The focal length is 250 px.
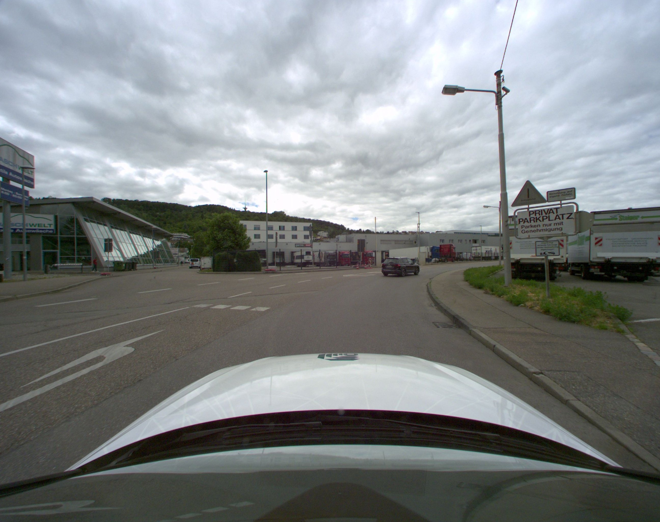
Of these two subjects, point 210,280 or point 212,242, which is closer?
point 210,280

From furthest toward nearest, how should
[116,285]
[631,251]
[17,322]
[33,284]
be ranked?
[33,284] → [116,285] → [631,251] → [17,322]

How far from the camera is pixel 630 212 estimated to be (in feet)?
39.2

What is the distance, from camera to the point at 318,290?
11771 mm

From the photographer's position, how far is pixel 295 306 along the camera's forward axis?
7942mm

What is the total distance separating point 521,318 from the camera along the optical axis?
579 centimetres

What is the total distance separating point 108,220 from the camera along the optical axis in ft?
130

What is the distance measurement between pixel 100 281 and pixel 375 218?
2943 cm

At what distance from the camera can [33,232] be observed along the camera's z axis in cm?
2928

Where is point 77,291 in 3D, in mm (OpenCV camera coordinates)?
(-11996, 1494, 11521)

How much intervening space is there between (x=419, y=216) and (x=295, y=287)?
37016mm

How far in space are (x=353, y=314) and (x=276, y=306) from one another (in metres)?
2.55

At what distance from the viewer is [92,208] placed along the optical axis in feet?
116

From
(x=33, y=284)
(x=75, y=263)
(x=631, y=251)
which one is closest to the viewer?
(x=631, y=251)

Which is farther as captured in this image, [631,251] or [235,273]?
[235,273]

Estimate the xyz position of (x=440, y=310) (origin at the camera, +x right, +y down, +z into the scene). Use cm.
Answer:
(330, 157, 770)

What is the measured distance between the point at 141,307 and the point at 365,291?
8.34 m

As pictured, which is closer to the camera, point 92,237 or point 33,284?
point 33,284

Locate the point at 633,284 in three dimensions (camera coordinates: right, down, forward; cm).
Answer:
(1308, 109, 1082)

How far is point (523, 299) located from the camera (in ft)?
23.5

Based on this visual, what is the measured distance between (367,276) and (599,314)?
14473 millimetres

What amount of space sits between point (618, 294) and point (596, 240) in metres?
6.10

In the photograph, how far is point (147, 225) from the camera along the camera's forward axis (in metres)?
52.5
